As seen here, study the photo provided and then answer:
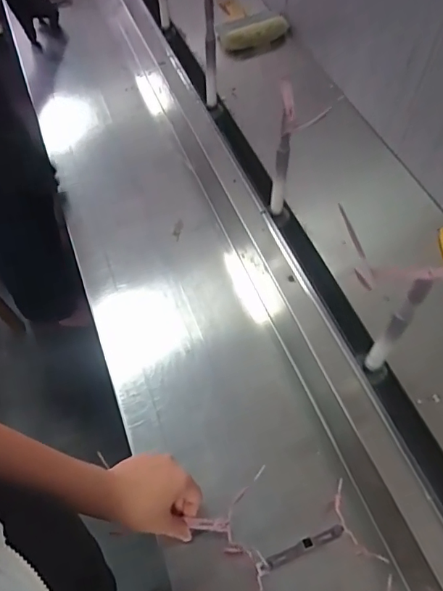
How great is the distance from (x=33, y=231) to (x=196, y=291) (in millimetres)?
889

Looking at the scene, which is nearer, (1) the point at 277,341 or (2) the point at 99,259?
(1) the point at 277,341

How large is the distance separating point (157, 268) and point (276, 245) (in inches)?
7.70

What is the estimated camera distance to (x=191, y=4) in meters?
0.96

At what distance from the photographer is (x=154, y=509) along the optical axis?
0.49m

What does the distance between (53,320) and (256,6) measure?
3.546ft

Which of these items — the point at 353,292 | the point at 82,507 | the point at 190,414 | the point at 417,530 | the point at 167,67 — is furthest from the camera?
the point at 167,67

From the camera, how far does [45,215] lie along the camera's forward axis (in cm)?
143.7

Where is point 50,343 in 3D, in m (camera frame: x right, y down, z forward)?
(-0.567, 0.158, 1.605)

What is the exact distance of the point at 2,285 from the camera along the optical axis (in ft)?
5.01

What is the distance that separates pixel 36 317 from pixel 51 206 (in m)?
0.38

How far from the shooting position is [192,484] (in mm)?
531

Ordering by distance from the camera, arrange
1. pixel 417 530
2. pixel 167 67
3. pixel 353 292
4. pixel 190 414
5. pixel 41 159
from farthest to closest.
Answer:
pixel 41 159
pixel 167 67
pixel 353 292
pixel 190 414
pixel 417 530

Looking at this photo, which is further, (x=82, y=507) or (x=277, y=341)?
(x=277, y=341)

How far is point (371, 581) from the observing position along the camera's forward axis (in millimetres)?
574

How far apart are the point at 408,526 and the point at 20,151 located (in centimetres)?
116.9

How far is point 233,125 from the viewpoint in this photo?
0.90 meters

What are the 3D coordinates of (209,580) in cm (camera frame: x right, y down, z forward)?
(-1.5, 31.4, 55.9)

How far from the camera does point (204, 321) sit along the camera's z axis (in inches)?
29.39

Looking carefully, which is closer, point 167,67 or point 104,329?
point 104,329

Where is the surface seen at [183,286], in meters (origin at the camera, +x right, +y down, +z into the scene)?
(-0.062, -0.015, 0.783)

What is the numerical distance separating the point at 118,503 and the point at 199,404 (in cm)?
23.7

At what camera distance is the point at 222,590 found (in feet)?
1.82
